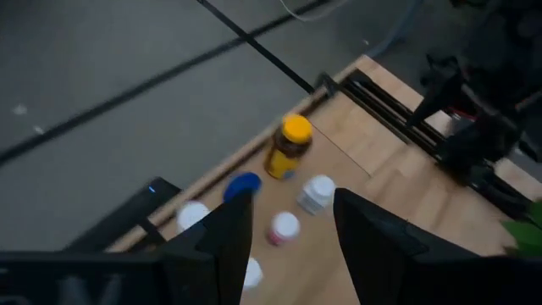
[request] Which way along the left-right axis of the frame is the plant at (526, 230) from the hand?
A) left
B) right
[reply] B
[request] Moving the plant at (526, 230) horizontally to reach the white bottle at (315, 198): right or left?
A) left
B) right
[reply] A
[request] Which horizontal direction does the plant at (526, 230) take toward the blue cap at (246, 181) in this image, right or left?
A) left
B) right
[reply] A
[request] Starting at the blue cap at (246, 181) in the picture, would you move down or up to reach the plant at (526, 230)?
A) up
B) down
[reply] B
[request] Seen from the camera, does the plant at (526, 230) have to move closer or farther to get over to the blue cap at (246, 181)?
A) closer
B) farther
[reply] B
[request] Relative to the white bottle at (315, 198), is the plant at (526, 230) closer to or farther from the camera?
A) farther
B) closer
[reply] B
